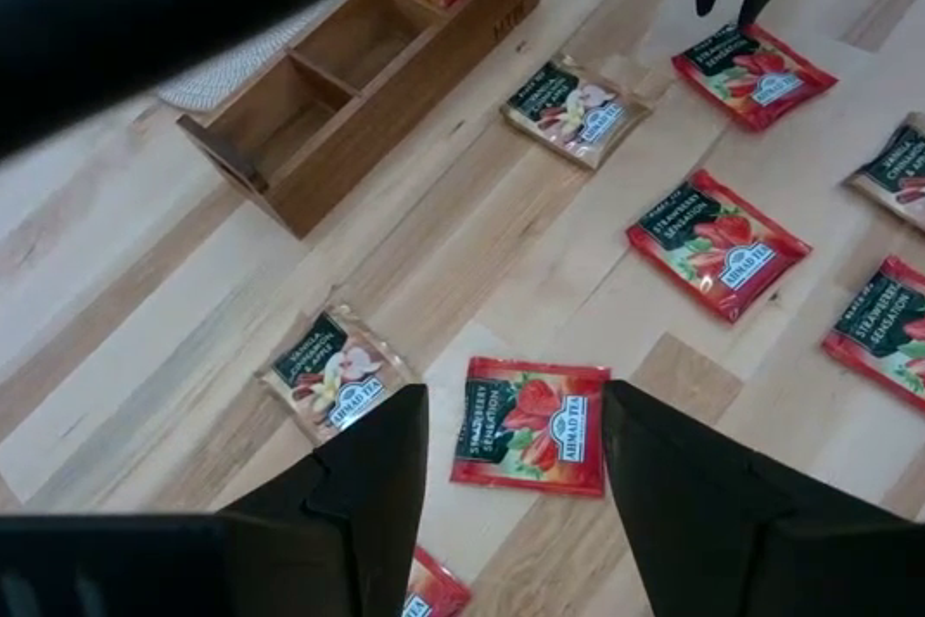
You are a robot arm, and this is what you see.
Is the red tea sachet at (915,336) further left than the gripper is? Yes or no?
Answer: no
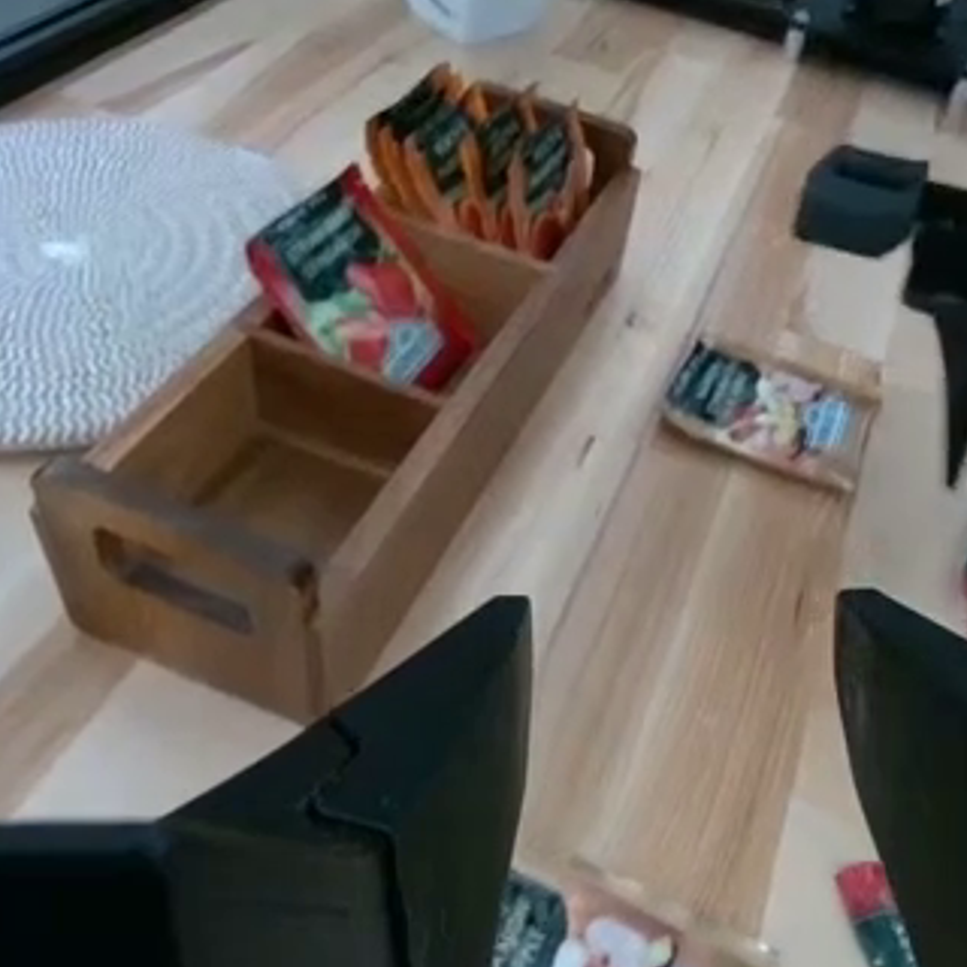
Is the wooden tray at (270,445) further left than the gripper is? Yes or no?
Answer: yes
